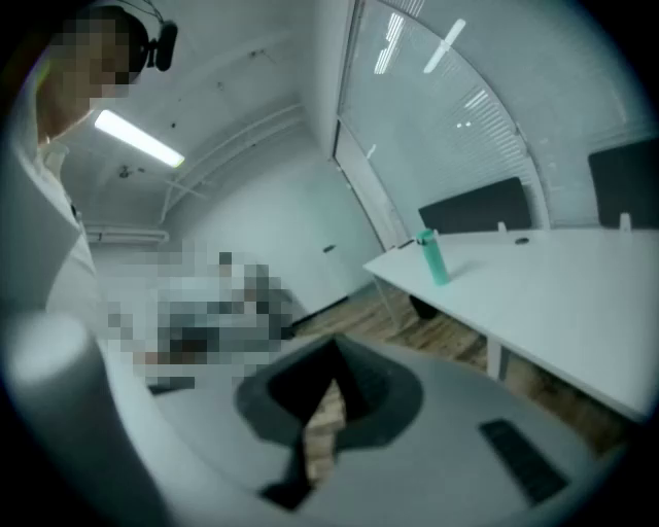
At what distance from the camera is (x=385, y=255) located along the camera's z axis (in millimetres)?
1395

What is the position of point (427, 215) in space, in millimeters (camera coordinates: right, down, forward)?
(757, -338, 1084)

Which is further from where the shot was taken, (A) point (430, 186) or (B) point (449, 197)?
(A) point (430, 186)

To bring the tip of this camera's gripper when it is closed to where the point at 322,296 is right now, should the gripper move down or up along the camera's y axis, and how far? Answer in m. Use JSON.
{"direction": "down", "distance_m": 0.644}

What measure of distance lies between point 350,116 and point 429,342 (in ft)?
7.562

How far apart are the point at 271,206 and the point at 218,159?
1406mm

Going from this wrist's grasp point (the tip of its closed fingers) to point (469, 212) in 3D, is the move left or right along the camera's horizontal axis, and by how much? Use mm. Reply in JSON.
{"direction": "right", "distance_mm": 816}

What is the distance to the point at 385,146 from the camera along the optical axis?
44.41 inches

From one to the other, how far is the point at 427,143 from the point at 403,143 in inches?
9.37

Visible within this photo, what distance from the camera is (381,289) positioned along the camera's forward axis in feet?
4.911

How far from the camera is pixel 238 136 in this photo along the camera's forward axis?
2192mm

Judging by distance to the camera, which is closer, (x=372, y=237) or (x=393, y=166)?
(x=393, y=166)

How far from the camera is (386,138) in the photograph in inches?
41.56

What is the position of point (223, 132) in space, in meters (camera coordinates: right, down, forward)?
(-1.846, -2.173, 1.899)

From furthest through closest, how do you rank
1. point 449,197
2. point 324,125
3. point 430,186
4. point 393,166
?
point 324,125 > point 393,166 > point 430,186 > point 449,197

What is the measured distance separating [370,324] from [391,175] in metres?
1.668

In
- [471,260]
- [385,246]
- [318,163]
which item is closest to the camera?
[471,260]

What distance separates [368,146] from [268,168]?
2.106 m

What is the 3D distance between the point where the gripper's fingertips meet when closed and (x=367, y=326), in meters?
1.896

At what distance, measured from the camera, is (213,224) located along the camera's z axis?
2.619m

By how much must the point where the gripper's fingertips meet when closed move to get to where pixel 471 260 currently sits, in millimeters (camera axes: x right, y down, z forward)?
(624, -43, 444)

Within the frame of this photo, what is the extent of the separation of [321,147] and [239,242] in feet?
7.729

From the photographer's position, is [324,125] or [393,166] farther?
[324,125]

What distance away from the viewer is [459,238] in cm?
82.1

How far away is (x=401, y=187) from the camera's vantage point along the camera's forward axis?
1275mm

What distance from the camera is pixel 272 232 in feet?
8.759

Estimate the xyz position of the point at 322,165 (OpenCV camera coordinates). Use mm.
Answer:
(-150, -1616, 2445)
